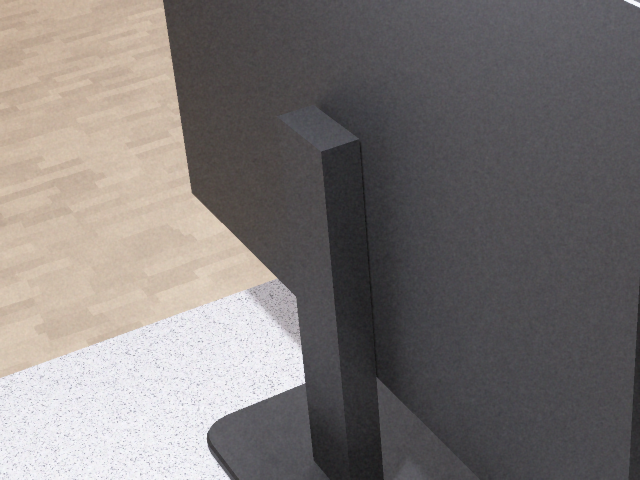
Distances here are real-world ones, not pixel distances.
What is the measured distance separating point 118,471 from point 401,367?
0.26 meters

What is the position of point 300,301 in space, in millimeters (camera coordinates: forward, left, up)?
(869, 13, -40)

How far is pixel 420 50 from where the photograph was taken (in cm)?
67.9

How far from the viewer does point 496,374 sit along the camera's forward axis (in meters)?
0.72

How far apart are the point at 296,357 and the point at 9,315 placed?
5.711 feet

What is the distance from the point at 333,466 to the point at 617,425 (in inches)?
12.70

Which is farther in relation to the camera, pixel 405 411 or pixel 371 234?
pixel 405 411

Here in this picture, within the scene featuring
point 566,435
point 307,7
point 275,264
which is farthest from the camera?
point 275,264

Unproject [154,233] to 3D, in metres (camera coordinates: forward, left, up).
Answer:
(2.924, 0.358, 0.014)

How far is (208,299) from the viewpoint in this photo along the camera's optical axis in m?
2.69

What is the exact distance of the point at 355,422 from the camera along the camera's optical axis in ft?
2.86

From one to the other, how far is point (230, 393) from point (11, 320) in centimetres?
173.7

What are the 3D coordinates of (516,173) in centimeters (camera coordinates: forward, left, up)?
(63.4, -9.2, 3.1)

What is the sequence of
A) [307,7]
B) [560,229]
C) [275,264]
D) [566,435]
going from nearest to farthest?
[560,229]
[566,435]
[307,7]
[275,264]

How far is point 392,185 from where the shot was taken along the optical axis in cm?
75.6

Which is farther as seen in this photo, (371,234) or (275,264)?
(275,264)

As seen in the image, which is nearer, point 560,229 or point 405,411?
point 560,229

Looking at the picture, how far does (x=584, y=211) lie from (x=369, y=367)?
0.955 feet

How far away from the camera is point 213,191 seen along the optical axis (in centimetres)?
103.8

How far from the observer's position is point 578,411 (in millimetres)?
654

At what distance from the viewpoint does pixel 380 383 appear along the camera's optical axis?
101.5cm

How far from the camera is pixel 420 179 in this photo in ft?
2.37
